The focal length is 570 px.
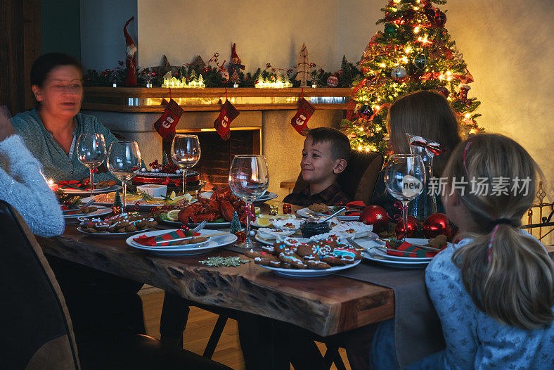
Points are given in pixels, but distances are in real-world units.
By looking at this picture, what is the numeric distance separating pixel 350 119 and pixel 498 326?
3643mm

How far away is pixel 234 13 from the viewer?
4544 mm

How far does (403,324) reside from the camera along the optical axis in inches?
39.8

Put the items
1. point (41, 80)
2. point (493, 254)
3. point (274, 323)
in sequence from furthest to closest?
point (41, 80)
point (274, 323)
point (493, 254)

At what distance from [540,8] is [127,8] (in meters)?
2.91

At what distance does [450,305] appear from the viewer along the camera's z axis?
1021mm

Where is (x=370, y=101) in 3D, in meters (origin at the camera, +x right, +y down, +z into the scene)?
(0.71, -0.63, 4.30)

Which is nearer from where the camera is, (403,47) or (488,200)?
(488,200)

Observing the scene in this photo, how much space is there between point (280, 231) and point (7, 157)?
25.6 inches

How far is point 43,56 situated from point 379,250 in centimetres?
201

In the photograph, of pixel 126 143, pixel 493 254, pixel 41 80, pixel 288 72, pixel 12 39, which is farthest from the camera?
pixel 288 72

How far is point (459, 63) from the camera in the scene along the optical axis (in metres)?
4.14

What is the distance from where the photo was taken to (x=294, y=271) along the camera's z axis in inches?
40.2

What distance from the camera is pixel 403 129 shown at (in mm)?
2087

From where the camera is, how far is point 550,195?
4084 millimetres

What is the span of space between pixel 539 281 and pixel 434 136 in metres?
1.14

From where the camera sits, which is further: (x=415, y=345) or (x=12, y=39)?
(x=12, y=39)

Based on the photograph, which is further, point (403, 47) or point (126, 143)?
point (403, 47)

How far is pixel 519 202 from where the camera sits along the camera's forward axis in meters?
1.06

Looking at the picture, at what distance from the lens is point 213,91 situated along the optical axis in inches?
164

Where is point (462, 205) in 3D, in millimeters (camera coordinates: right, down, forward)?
(372, 40, 1148)

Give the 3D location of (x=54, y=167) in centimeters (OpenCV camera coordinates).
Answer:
(-96, -7, 246)

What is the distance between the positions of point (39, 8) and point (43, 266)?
3420mm
